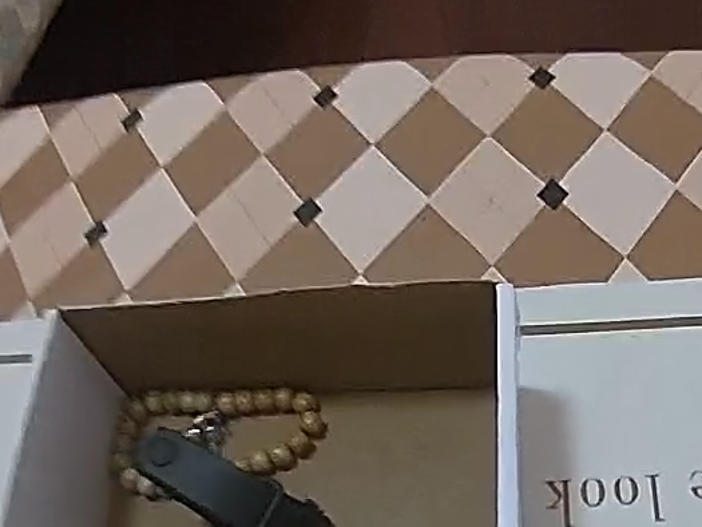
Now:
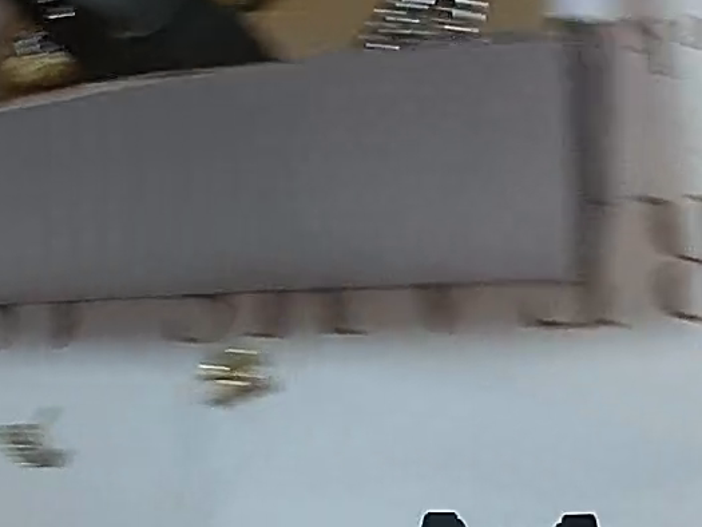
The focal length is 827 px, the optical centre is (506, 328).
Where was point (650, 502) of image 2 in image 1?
out of view
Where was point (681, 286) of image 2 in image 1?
out of view
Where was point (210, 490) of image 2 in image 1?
out of view
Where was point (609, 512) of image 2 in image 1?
out of view
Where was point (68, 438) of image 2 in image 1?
out of view
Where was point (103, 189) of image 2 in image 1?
out of view
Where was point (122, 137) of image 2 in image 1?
out of view
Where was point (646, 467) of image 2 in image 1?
out of view
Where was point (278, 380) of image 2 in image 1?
out of view
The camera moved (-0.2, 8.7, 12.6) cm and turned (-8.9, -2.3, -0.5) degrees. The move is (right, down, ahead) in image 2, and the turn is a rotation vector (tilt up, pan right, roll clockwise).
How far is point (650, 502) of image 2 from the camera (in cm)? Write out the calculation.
Match in image 1: out of view, so can't triangulate
Depth ≈ 14.7 cm
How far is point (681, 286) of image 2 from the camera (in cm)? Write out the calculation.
Match in image 1: out of view, so can't triangulate
Depth ≈ 16.4 cm
